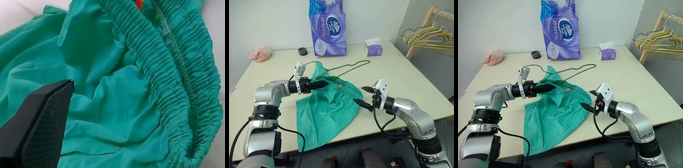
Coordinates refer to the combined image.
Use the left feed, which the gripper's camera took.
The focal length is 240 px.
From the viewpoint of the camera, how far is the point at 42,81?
224 mm

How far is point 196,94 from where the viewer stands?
14.6cm

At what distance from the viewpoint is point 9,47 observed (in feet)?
0.872

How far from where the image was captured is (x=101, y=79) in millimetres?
189

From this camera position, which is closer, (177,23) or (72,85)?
(72,85)

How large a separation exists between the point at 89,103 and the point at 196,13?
0.344 feet

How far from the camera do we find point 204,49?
14.6cm

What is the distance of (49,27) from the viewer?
287 mm

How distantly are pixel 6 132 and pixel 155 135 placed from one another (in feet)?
0.365

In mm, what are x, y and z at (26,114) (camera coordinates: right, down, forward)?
(-25, 9, 71)

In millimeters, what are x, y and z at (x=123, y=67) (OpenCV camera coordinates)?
(9, -13, 182)

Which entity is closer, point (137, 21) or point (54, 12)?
point (137, 21)

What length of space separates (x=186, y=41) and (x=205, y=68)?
0.078 ft

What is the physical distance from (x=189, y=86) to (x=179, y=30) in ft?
0.129

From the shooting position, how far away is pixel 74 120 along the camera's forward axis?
18.7 centimetres

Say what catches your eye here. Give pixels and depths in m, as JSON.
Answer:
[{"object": "gathered waistband", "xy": [177, 71], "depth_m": 0.152}]

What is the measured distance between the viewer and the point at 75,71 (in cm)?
21.2

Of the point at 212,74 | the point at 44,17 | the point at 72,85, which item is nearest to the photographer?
the point at 72,85
